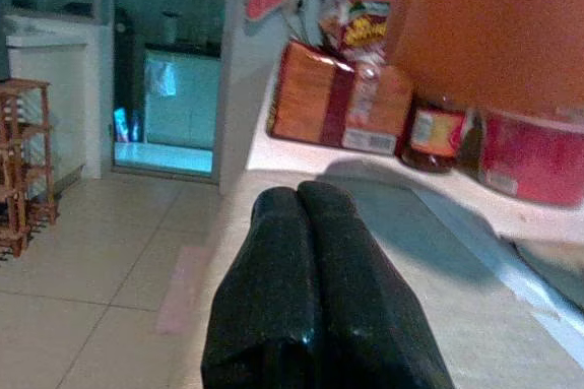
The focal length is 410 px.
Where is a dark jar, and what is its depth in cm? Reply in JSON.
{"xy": [433, 135], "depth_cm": 46.8}
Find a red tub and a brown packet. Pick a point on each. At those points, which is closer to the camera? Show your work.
Red tub: at (539, 155), depth: about 40.9 cm
Brown packet: at (331, 106), depth: about 51.2 cm
Compare the depths: 40.9 < 51.2
Closer: red tub
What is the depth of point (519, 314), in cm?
23.4
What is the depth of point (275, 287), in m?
0.060
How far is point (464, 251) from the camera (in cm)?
30.1
